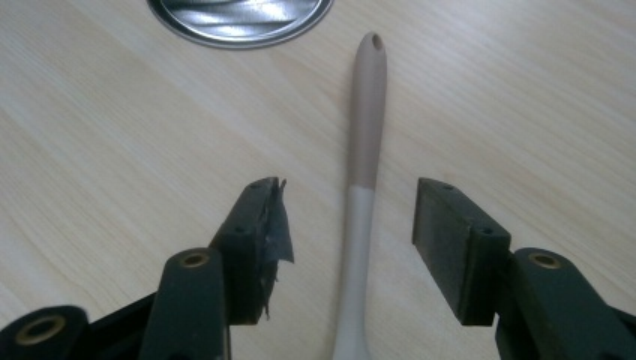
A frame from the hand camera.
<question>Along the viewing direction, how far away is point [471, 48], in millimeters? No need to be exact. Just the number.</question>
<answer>247</answer>
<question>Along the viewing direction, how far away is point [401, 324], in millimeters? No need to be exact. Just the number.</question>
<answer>173</answer>
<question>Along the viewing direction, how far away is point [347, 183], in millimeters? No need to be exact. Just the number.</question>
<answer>201</answer>
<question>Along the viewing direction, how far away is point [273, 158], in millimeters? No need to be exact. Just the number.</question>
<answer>204</answer>
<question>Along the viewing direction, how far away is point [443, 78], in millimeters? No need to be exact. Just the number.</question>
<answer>235</answer>
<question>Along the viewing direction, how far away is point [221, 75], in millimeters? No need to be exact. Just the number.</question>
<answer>224</answer>
